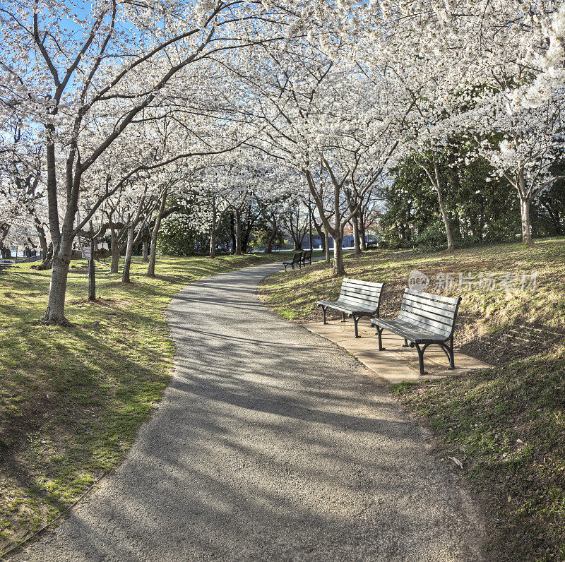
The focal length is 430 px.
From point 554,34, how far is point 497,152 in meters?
13.6

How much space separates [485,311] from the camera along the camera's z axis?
23.1ft

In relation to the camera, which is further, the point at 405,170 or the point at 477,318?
the point at 405,170

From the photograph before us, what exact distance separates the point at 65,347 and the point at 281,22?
611 cm

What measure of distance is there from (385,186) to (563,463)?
2353 centimetres

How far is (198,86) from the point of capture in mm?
9891

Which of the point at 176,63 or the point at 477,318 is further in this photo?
the point at 176,63

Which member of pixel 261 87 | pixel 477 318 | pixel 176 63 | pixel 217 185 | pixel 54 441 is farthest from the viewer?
pixel 217 185

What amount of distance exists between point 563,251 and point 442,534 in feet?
31.6

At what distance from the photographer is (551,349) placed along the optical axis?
493 cm

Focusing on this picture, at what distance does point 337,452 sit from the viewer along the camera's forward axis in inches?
146

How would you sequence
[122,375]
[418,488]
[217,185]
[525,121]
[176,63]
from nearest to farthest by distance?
[418,488]
[122,375]
[176,63]
[525,121]
[217,185]

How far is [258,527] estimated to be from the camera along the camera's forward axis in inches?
110

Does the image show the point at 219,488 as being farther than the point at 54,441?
No

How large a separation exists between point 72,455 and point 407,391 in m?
3.44

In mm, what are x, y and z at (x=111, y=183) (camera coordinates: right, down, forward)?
(-5352, -3047, 13633)

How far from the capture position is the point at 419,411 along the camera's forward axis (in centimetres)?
442

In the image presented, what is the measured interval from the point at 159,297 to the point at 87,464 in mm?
10449

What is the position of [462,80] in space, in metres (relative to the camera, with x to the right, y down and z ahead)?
(3.57, -4.00, 8.64)

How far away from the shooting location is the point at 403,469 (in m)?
3.43

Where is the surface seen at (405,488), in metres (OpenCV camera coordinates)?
(0.90, 1.52, 3.18)

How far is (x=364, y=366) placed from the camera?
6.01 metres

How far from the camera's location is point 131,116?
26.2 feet
